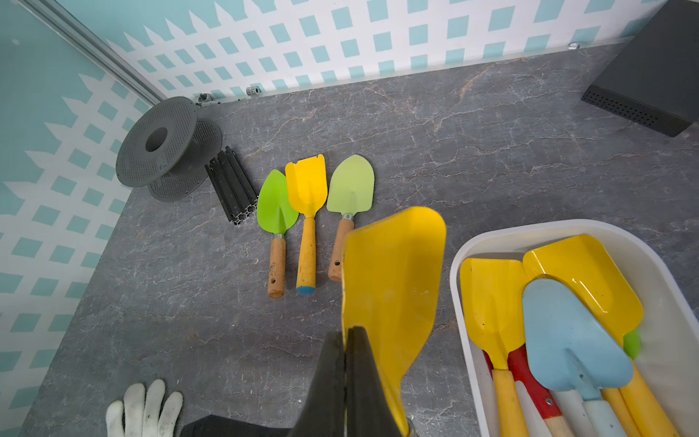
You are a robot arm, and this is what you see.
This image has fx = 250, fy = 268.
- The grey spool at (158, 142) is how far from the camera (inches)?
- ~20 inches
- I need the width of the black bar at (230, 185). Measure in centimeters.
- ~7 centimeters
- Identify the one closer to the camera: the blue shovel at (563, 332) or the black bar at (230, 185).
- the blue shovel
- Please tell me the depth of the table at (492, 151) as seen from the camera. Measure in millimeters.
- ~342 millimeters
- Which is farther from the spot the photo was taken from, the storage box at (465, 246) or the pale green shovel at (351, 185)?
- the pale green shovel
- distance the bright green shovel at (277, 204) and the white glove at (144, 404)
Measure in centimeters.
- ~33 centimeters
